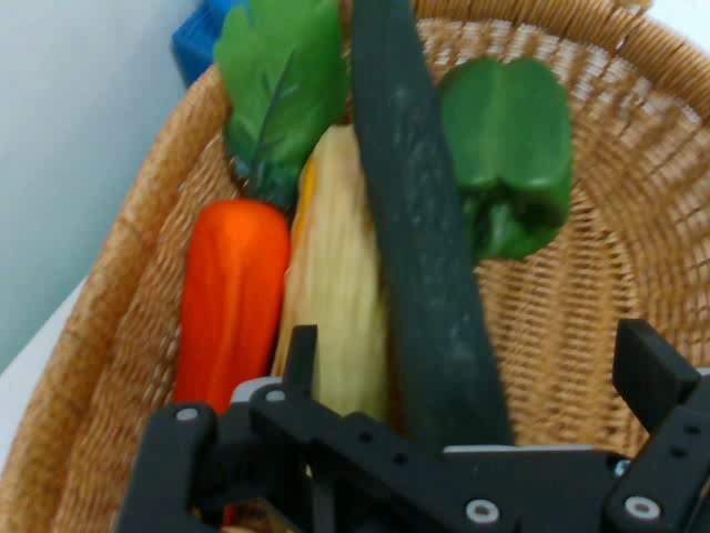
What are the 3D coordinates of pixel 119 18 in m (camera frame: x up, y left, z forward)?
(0.142, 0.135, 0.388)

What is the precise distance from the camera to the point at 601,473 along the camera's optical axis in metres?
0.11

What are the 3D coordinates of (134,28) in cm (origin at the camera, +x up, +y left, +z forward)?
(14.0, 13.0, 39.9)

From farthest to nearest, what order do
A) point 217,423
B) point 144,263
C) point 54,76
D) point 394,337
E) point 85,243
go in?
point 85,243
point 54,76
point 144,263
point 394,337
point 217,423

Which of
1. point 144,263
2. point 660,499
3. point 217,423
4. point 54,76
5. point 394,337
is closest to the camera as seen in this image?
point 660,499

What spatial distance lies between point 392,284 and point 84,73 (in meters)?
0.23

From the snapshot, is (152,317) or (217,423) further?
(152,317)

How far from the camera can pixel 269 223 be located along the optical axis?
0.966 ft

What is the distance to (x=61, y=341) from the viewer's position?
255 mm

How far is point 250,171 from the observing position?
1.013 ft

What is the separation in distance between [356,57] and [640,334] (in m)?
0.16

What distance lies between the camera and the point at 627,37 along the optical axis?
0.30m

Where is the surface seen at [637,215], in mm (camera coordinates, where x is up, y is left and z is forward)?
(24, -135, 325)

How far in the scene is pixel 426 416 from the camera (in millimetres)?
242

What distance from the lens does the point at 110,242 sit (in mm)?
277

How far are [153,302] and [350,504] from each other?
202mm

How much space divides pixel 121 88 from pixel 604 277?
0.29 m

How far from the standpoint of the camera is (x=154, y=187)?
0.949 ft

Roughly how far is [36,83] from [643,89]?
0.976ft

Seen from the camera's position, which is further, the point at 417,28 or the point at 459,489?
the point at 417,28

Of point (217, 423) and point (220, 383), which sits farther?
point (220, 383)

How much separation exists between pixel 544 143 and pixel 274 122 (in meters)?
0.12

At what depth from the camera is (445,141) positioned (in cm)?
26.4
